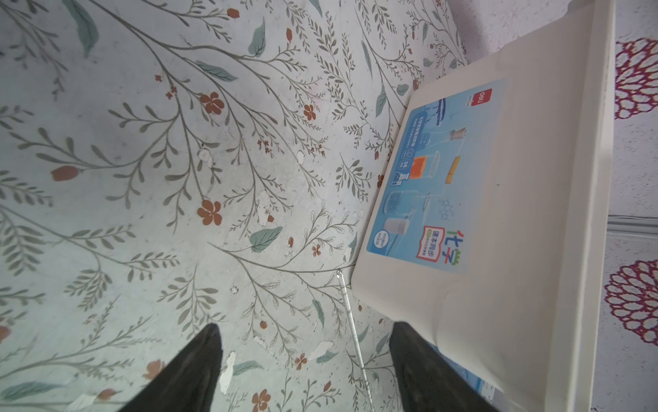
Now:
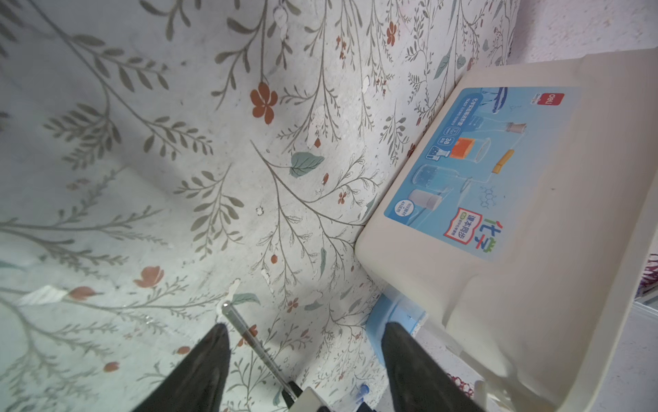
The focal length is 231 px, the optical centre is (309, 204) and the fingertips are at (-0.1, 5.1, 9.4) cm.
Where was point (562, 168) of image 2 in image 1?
[502, 161]
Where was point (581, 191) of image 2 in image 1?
[521, 179]
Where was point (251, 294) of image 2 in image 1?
[251, 361]
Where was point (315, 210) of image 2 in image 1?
[291, 271]
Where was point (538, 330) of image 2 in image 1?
[510, 335]
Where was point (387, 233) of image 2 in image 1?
[372, 267]
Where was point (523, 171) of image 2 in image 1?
[470, 175]
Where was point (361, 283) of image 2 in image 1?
[379, 319]
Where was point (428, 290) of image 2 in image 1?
[414, 317]
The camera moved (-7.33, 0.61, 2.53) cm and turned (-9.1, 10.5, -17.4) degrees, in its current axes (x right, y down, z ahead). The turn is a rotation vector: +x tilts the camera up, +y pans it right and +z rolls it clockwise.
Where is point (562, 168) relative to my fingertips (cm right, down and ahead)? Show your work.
Same point in image 1: (502, 161)
Lens distortion: small
Corrected for the turn = (502, 161) rotated by (9.1, -10.5, 17.4) degrees = (451, 179)
Shift in x = 451 - 562 = -111 px
Pixels from centre = 451 - 309 = 142 px
Depth = (focal length × move right - pixels from centre × move ahead) / shift = (231 × (-7.33) - 142 × 2.53) / (-111) = (-1693.23 - 359.26) / (-111) = -2052.49 / (-111) = 18.5 cm
Right of the camera ≈ 20.4 cm
Down from the camera ≈ -2.7 cm
Offset = (right, down, depth) - fingertips = (20.4, -2.7, 18.5) - (-0.1, 5.1, 9.4) = (20.5, -7.8, 9.1) cm
Would the fingertips close on that exact spot? no
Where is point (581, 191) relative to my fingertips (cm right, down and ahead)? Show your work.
Same point in image 1: (521, 179)
Lens distortion: small
Corrected for the turn = (521, 179) rotated by (9.1, -10.5, 17.4) degrees = (458, 199)
Shift in x = 458 - 581 = -123 px
Pixels from centre = 458 - 309 = 149 px
Depth = (focal length × move right - pixels from centre × move ahead) / shift = (231 × (-7.33) - 149 × 2.53) / (-123) = (-1693.23 - 376.97) / (-123) = -2070.2 / (-123) = 16.8 cm
Right of the camera = (x - centre x) × depth / focal length = (581 - 309) × 16.8 / 231 = 19.8 cm
Down from the camera = (y - centre y) × depth / focal length = (191 - 204) × 16.8 / 231 = -0.9 cm
Offset = (right, down, depth) - fingertips = (19.8, -0.9, 16.8) - (-0.1, 5.1, 9.4) = (19.9, -6.0, 7.4) cm
Would the fingertips close on that exact spot? no
